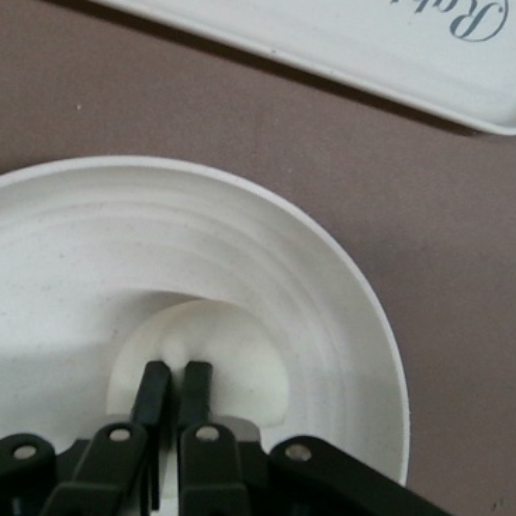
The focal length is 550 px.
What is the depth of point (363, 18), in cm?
19.5
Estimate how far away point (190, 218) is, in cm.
16.9
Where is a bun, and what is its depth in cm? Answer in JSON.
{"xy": [214, 352], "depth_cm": 16.2}
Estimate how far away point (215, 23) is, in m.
0.180
